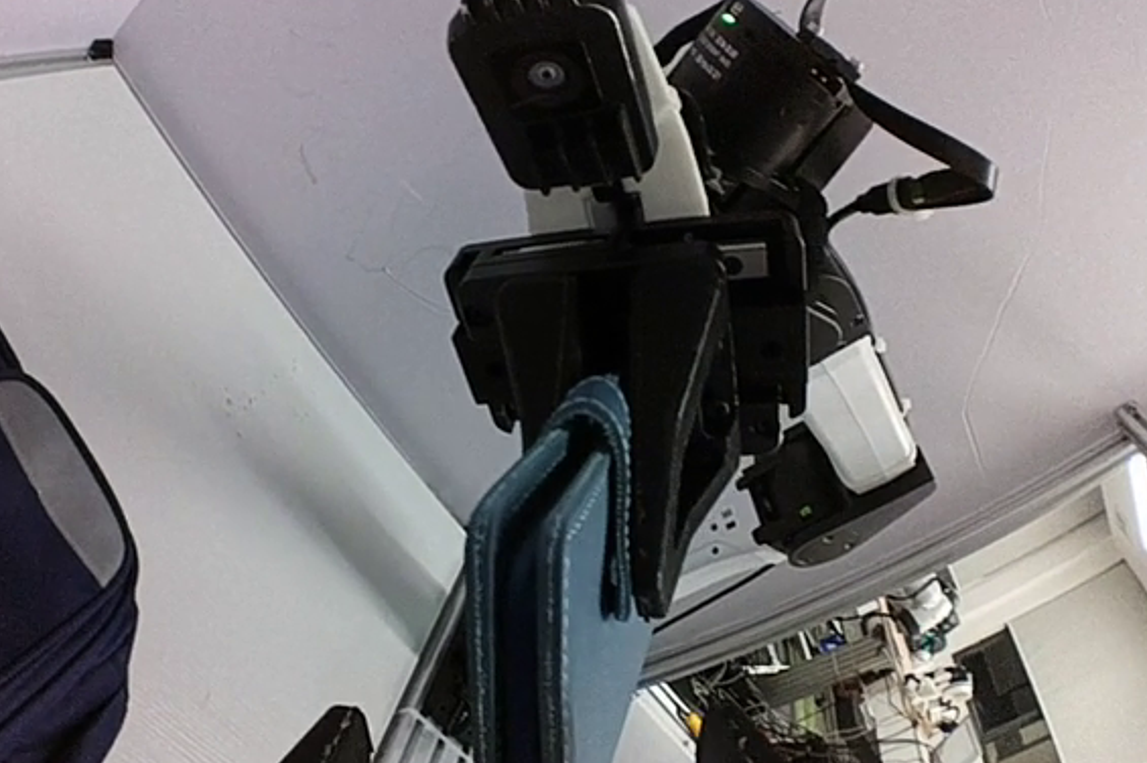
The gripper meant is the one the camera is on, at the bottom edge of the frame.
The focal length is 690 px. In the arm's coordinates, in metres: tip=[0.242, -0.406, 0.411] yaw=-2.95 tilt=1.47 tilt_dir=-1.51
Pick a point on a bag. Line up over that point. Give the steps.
Bag: at (21, 538)
Going straight down, the gripper lands at: (544, 732)
Error right in the picture: about -0.065 m
Error up in the picture: about 0.111 m
Picture right, in the arm's axes = (cos(yaw), sin(yaw)) = (cos(-2.95), sin(-2.95)) = (-0.982, -0.190)
Picture up, in the arm's axes = (-sin(yaw), cos(yaw)) = (0.190, -0.982)
Move = error right * picture right + error up * picture up = -0.065 * (-0.982, -0.190) + 0.111 * (0.190, -0.982) = (0.085, -0.097) m
New position = tip + move = (0.242, -0.406) + (0.085, -0.097) = (0.327, -0.503) m
Length of the move = sqrt(0.085^2 + (-0.097)^2) = 0.129 m
Lined up already (within 0.02 m)? 0.129 >= 0.02, so no
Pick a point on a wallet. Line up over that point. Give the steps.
Wallet: at (557, 638)
Going straight down, the gripper lands at: (544, 732)
Error right in the picture: about -0.016 m
Error up in the picture: about 0.004 m
Picture right, in the arm's axes = (cos(yaw), sin(yaw)) = (cos(-2.95), sin(-2.95)) = (-0.982, -0.190)
Picture up, in the arm's axes = (-sin(yaw), cos(yaw)) = (0.190, -0.982)
Move = error right * picture right + error up * picture up = -0.016 * (-0.982, -0.190) + 0.004 * (0.190, -0.982) = (0.016, -0.001) m
New position = tip + move = (0.242, -0.406) + (0.016, -0.001) = (0.258, -0.407) m
Length of the move = sqrt(0.016^2 + (-0.001)^2) = 0.016 m
Lined up already (within 0.02 m)? 0.016 < 0.02, so yes
